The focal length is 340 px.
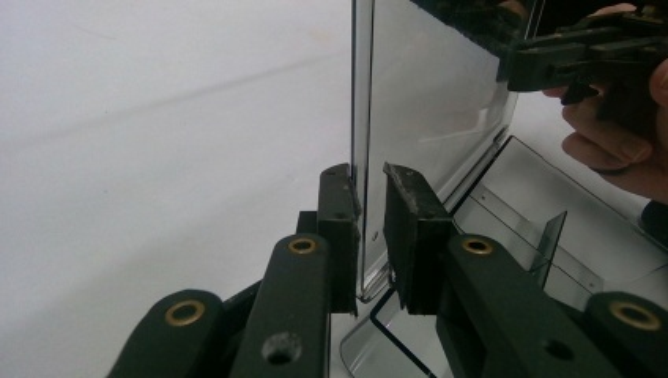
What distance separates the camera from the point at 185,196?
0.559 feet

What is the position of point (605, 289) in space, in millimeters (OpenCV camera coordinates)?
(183, 67, 229)

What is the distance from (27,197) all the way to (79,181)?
0.019 m

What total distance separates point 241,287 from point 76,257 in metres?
0.066

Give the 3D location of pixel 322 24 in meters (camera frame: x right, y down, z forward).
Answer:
(-0.012, -0.171, 0.354)

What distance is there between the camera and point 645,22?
20.9 cm

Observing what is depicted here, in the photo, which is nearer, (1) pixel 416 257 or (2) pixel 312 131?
(1) pixel 416 257

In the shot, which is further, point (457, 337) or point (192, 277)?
point (192, 277)

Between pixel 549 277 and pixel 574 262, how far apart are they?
0.115ft

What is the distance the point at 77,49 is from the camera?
210 millimetres

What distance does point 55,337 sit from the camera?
0.117 m

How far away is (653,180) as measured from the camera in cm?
24.5

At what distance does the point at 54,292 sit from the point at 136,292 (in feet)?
0.088

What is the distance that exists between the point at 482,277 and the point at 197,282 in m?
0.121

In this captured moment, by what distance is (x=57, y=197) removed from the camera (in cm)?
14.8

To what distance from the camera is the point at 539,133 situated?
1.178ft

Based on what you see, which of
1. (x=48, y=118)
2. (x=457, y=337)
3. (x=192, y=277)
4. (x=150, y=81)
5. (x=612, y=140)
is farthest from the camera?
(x=612, y=140)

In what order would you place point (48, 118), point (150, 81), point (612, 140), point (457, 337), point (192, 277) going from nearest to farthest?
point (457, 337)
point (192, 277)
point (48, 118)
point (150, 81)
point (612, 140)

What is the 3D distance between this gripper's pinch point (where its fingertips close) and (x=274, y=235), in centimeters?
7.6

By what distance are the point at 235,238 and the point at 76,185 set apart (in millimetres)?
75

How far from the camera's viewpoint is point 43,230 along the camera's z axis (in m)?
0.138

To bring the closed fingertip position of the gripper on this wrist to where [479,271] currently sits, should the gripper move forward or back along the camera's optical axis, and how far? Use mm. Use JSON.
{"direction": "back", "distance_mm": 47}

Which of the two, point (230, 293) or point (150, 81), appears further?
point (150, 81)

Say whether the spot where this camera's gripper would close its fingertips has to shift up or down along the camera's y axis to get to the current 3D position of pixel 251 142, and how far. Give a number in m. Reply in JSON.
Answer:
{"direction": "up", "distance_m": 0.031}

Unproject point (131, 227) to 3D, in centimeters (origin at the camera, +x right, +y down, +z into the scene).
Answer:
(-9.0, 1.7, 15.1)

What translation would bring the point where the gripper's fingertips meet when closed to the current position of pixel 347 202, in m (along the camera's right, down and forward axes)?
(-0.006, 0.001, -0.023)

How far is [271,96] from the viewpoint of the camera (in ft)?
0.807
